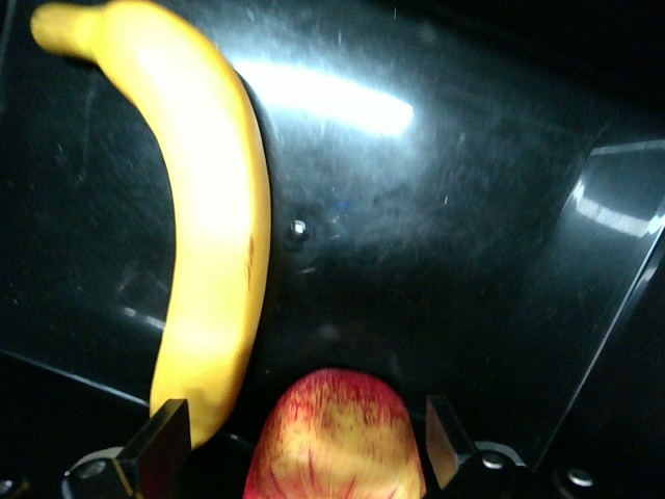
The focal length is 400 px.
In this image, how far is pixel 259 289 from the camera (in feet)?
0.517

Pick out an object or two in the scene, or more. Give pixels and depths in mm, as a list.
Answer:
- apple [339,437]: 137 mm

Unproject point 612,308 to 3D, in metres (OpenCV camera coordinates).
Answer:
(0.126, 0.025, 0.182)

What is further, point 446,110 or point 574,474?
point 446,110

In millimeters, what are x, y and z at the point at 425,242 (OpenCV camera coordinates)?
(40, -5, 181)

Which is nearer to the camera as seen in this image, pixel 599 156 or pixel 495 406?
pixel 599 156

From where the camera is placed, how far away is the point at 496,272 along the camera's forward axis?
18.2cm

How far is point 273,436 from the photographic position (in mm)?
142

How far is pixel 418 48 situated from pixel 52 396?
22.6 centimetres

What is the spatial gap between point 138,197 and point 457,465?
166 millimetres

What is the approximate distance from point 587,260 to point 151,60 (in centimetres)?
19.5

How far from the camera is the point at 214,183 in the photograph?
0.468 ft

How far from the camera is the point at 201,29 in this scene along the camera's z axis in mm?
170

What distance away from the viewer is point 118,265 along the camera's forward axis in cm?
18.9

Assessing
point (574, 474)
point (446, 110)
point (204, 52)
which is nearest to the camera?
point (574, 474)

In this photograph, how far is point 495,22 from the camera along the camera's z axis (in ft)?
0.529

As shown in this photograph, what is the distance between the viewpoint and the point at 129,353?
0.196 meters

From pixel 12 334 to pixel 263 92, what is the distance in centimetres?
17.0
